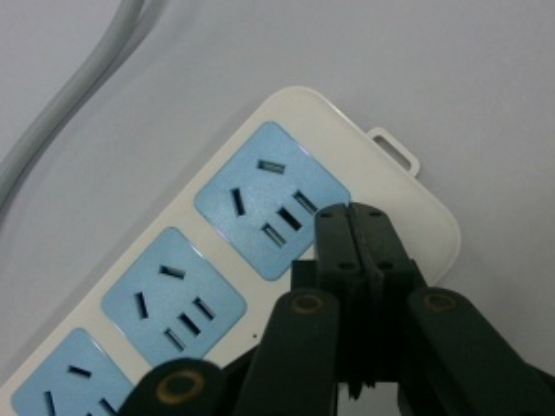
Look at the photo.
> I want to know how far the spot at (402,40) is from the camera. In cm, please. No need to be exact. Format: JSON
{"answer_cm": 14}
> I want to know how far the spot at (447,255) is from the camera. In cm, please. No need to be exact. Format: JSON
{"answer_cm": 11}
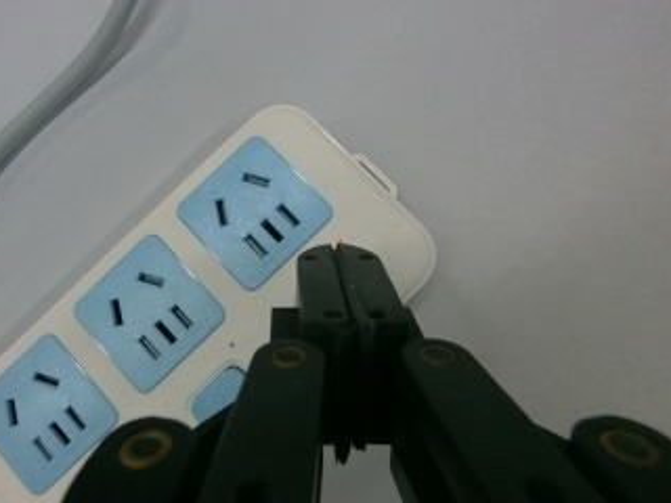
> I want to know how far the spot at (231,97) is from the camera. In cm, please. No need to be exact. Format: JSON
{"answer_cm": 17}
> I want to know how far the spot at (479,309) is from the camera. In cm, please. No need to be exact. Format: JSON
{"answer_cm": 16}
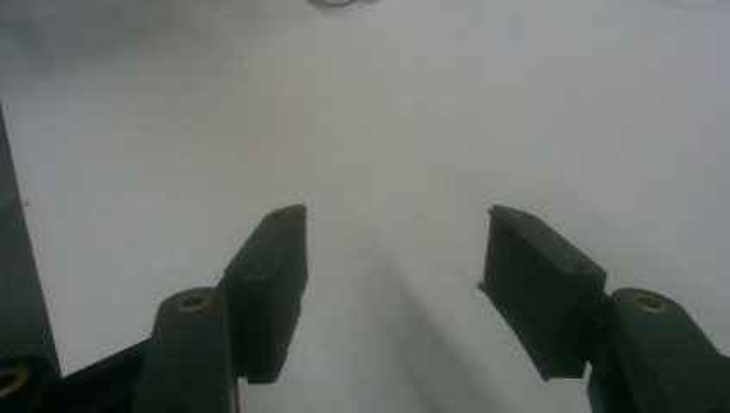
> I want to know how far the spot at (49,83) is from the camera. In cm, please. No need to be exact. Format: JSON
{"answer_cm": 23}
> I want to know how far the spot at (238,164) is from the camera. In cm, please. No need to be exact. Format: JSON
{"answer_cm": 19}
